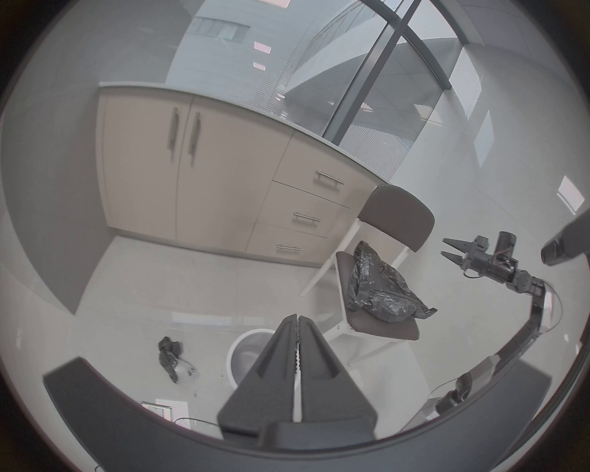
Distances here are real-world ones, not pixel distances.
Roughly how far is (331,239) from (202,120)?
877mm

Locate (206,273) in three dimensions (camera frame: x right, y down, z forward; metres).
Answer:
(-0.477, 0.203, 0.777)

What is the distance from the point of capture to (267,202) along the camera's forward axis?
2.290 feet

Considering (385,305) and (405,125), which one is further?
(405,125)

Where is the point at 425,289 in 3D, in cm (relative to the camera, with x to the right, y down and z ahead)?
(101.5, 41.5, 97.9)

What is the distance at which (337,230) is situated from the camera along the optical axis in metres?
0.931

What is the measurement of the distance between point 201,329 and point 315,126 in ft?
4.541

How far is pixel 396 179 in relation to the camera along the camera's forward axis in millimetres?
1366

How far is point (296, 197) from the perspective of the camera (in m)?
0.716

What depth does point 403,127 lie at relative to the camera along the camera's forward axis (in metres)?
1.041

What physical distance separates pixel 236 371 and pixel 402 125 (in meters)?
1.966

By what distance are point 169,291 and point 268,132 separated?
2.664 ft

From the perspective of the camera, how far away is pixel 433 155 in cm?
102.1

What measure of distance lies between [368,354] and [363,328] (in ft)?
1.362

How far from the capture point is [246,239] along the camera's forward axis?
2.672 ft

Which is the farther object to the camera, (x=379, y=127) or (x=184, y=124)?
(x=379, y=127)

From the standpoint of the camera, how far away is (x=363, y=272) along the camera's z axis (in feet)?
1.766

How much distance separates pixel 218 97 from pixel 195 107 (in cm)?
8.4

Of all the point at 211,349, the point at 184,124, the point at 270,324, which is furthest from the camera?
the point at 270,324

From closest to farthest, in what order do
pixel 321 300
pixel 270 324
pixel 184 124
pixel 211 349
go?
pixel 184 124 → pixel 211 349 → pixel 270 324 → pixel 321 300

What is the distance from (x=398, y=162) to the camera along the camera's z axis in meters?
1.274

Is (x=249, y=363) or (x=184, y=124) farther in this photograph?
(x=249, y=363)

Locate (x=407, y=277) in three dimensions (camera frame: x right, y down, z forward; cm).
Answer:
(94.6, 34.7, 114.6)
